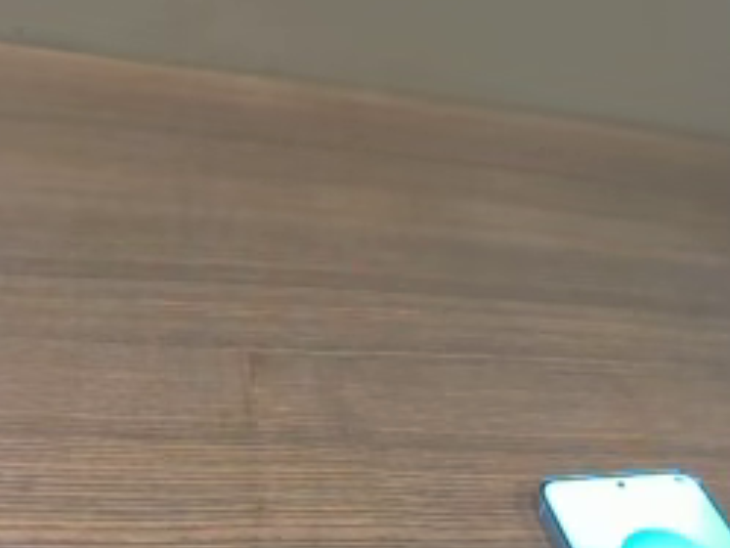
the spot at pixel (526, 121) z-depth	26 inches
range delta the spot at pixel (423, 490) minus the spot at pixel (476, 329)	-3 inches
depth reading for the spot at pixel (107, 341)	15 inches
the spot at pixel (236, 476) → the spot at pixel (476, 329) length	6 inches
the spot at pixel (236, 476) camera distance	13 inches
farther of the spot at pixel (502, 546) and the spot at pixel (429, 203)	the spot at pixel (429, 203)
